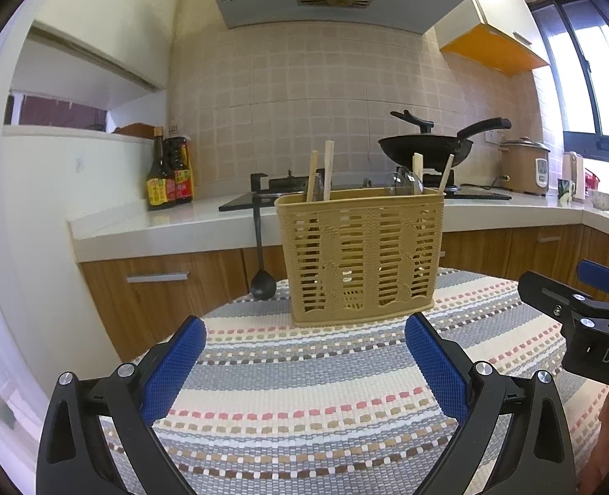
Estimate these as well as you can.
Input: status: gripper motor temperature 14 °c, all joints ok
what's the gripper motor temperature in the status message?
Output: the gripper motor is at 14 °c.
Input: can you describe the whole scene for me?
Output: it's a kitchen seen from behind a two-fingered gripper with blue pads, facing a table with a striped woven cloth. a tan slotted basket with some utensils sits on the cloth, and a black ladle hangs off its left side. behind it is a pale counter with wooden fronts, dark bottles, a stove with a black pan, and a tiled wall.
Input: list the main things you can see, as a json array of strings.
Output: ["slotted basket", "black ladle", "striped cloth", "black pan", "stove", "dark bottles", "rice cooker-like appliance", "counter", "wooden cabinets", "tiled wall", "window", "gripper fingers"]
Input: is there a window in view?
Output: yes, at the upper right
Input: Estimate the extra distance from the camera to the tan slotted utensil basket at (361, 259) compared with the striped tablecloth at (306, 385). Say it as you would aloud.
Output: Five centimetres
